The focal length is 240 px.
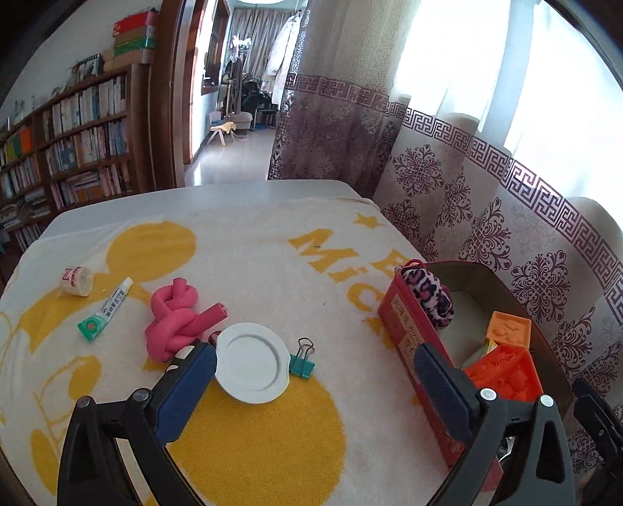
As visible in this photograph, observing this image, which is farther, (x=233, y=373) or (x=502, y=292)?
(x=502, y=292)

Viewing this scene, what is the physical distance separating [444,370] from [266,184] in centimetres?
50.2

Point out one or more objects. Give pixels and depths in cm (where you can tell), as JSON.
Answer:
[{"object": "patterned curtain", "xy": [506, 234], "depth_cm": 26.5}, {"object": "knotted pink foam tube", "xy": [175, 319], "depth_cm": 17.3}, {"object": "bookshelf", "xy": [77, 148]}, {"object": "small white plate", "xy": [250, 362], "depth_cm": 17.4}, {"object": "green-capped tube", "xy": [106, 310]}, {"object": "teal binder clip", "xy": [301, 360], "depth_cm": 19.8}]

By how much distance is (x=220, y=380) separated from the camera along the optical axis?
0.484 feet

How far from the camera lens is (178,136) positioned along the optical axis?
1.168m

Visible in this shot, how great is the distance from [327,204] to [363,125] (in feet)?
0.815

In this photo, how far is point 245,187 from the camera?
18.59 inches

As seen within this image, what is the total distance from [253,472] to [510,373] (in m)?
0.199

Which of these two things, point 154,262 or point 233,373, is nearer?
point 233,373

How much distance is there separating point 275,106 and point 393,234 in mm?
4250

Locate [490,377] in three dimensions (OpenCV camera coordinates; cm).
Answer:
(12.5, 7.4, 12.5)

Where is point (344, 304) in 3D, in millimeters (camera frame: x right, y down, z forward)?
(32, 34, 267)

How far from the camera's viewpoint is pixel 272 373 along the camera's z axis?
7.01 inches

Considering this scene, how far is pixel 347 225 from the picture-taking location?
0.396 metres

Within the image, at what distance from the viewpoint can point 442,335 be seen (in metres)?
0.250

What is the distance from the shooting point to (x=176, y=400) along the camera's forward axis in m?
0.067

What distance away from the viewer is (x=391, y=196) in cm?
57.4

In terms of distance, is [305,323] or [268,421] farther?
[305,323]
